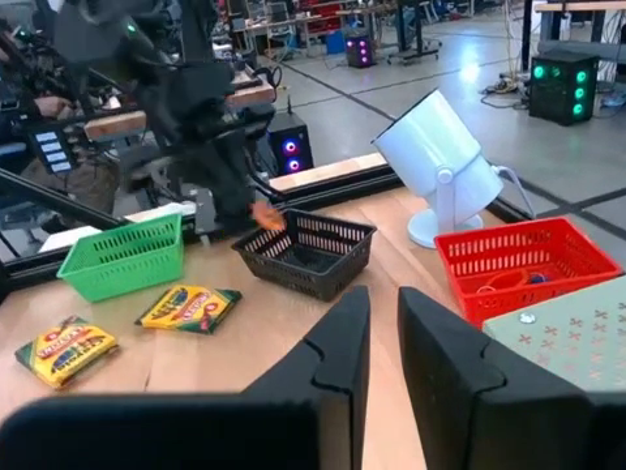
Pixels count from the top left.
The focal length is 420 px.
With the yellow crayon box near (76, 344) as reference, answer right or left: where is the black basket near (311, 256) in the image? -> right
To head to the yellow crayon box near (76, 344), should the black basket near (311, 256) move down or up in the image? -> down
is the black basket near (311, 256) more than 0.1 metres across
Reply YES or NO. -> YES
